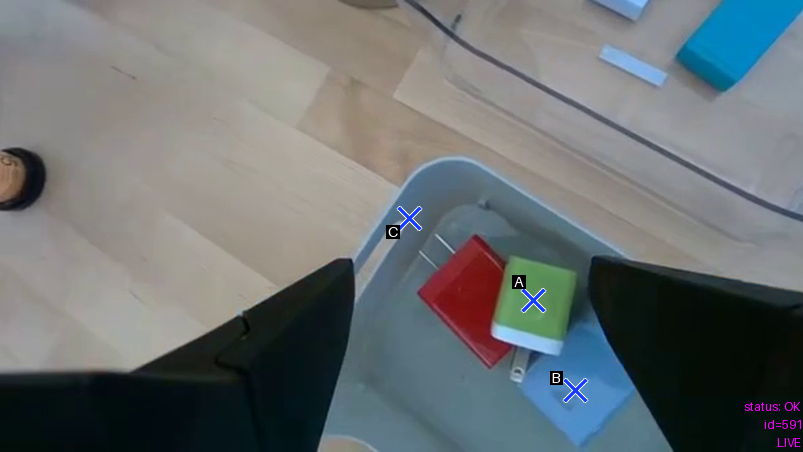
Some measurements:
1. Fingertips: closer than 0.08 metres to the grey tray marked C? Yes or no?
no
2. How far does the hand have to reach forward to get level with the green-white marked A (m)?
0.074 metres
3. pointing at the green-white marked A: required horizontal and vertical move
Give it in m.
0.032 metres right and 0.054 metres down
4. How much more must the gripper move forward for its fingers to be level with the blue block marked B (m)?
0.076 metres
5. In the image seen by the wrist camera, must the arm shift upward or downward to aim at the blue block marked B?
down
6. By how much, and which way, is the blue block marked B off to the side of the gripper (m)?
0.058 metres right
